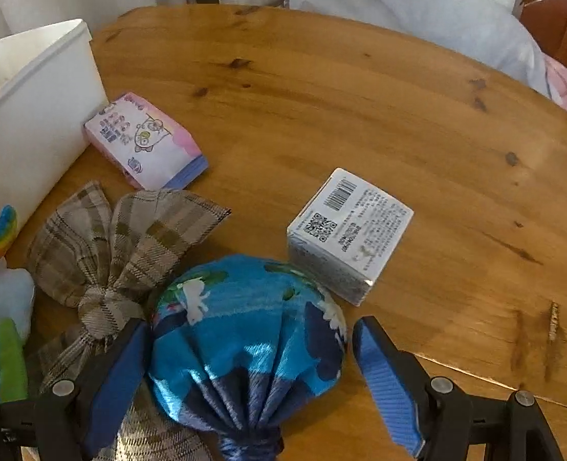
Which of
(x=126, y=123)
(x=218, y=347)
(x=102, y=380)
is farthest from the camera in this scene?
(x=126, y=123)

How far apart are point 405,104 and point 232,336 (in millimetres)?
207

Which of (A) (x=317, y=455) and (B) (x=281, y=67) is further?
(B) (x=281, y=67)

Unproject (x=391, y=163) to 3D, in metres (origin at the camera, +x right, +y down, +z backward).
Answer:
(0.067, -0.041, -0.182)

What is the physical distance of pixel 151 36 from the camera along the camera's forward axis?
29.4 cm

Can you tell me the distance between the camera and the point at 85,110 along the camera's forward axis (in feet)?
0.576

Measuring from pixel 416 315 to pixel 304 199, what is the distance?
0.276ft

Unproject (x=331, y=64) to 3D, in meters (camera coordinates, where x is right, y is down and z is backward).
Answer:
(0.044, -0.141, -0.241)

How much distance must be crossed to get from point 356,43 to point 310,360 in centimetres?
28.9

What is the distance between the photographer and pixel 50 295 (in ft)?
0.408

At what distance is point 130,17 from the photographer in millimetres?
346

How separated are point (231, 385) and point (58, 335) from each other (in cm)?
10.6

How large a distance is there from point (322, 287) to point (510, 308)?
4.44 inches

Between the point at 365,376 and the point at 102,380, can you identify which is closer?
the point at 102,380

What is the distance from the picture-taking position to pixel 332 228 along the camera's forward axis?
0.123 m

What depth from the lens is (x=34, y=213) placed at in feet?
0.547

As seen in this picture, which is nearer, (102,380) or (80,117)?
(102,380)

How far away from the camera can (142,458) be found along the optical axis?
0.279ft

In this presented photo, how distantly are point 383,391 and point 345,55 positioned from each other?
0.878 ft

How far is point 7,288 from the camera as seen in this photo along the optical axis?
111 mm

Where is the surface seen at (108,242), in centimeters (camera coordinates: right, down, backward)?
(-8.2, 0.6, -13.2)

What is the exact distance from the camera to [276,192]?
171mm

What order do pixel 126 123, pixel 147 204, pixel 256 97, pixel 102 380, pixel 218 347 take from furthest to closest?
pixel 256 97
pixel 126 123
pixel 147 204
pixel 218 347
pixel 102 380
